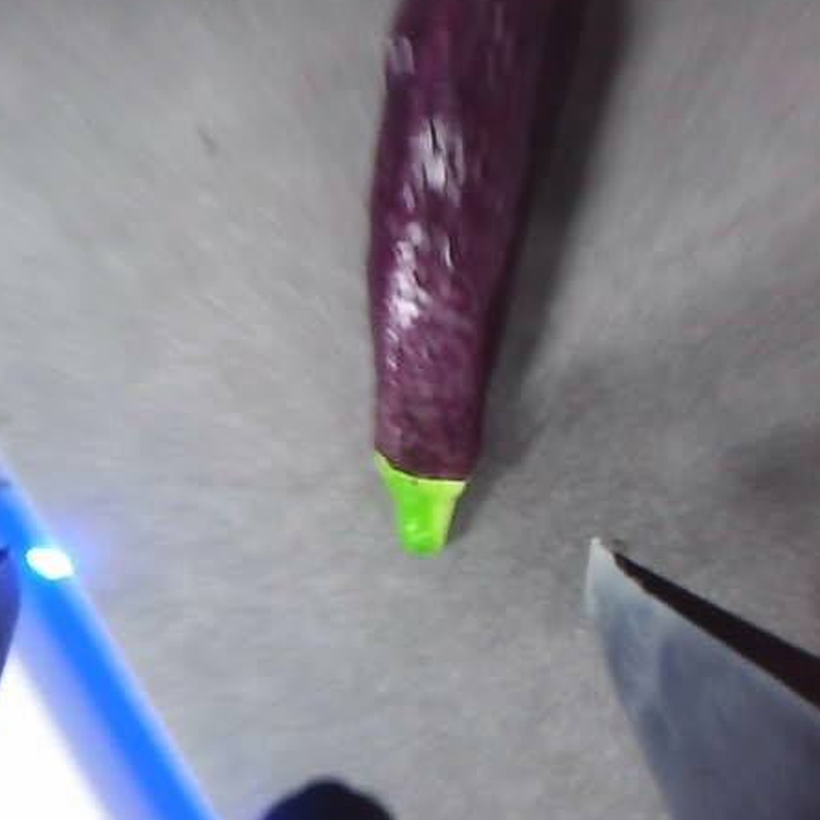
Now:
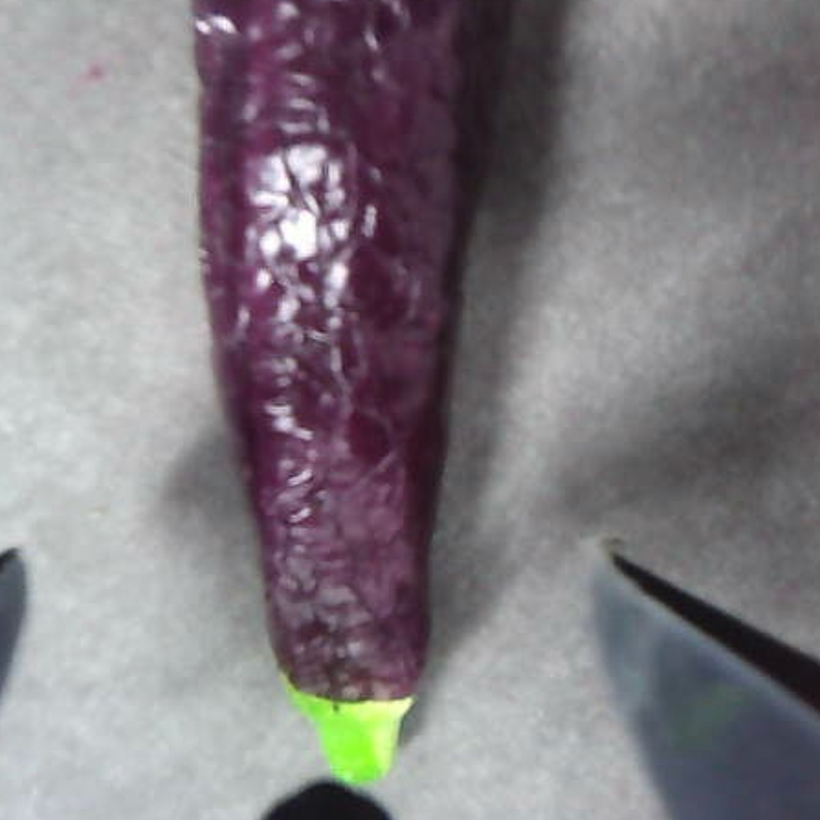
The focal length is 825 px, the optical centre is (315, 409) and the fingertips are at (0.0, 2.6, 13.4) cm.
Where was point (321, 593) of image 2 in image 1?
[414, 397]
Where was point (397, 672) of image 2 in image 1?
[456, 462]
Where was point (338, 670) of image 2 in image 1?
[417, 452]
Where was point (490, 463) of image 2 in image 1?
[533, 351]
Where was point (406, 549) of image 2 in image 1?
[471, 376]
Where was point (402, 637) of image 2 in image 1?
[463, 439]
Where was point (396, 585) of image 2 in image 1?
[463, 401]
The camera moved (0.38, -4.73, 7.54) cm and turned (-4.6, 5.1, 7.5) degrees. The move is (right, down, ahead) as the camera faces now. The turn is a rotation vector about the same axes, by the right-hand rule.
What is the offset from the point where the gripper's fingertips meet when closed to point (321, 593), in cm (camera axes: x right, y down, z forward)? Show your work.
In image 1: (414, 397)
Lens distortion: small
Corrected for the turn = (414, 397) rotated by (4.6, -5.1, -7.5) degrees = (334, 323)
Disparity in y = 323 - 593 = -270 px
Pixels from centre = 323 - 409 = -86 px
Depth = (focal length * move down - pixels from centre * move ahead) / disparity = (825 * (-4.73) - (-86) * 7.54) / (-270) = (-3902.25 - (-648.44)) / (-270) = -3253.81 / (-270) = 12.1 cm
Right of the camera = (x - centre x) * depth / focal length = (321 - 315) * 12.1 / 825 = 0.1 cm
Down from the camera = (y - centre y) * depth / focal length = (593 - 409) * 12.1 / 825 = 2.7 cm
Offset = (right, down, depth) - fingertips = (0.1, 2.7, 12.1) - (0.0, 2.6, 13.4) = (0.1, 0.1, -1.3) cm
Between the fingers? yes
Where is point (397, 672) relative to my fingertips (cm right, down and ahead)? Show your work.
In image 1: (456, 462)
Lens distortion: small
Corrected for the turn = (456, 462) rotated by (4.6, -5.1, -7.5) degrees = (383, 382)
Disparity in y = 382 - 672 = -290 px
Pixels from centre = 382 - 409 = -27 px
Depth = (focal length * move down - pixels from centre * move ahead) / disparity = (825 * (-4.73) - (-27) * 7.54) / (-290) = (-3902.25 - (-203.58)) / (-290) = -3698.67 / (-290) = 12.8 cm
Right of the camera = (x - centre x) * depth / focal length = (397 - 315) * 12.8 / 825 = 1.3 cm
Down from the camera = (y - centre y) * depth / focal length = (672 - 409) * 12.8 / 825 = 4.1 cm
Offset = (right, down, depth) - fingertips = (1.3, 4.1, 12.8) - (0.0, 2.6, 13.4) = (1.3, 1.5, -0.6) cm
Between the fingers? maybe
